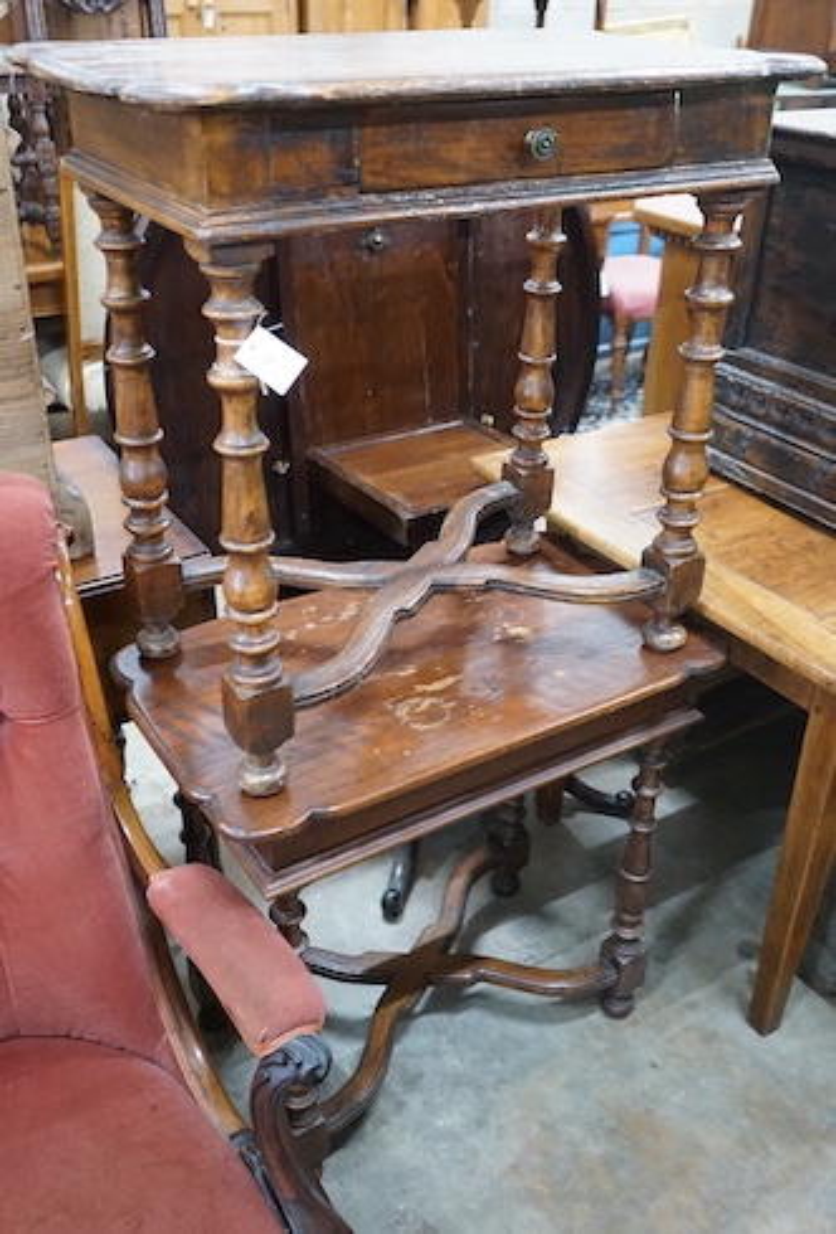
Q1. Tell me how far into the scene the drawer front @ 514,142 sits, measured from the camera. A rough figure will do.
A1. 2.0 meters

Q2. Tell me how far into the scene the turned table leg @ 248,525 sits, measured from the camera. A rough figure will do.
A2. 1.9 meters

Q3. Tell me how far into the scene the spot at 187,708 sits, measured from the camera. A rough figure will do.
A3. 2.2 meters

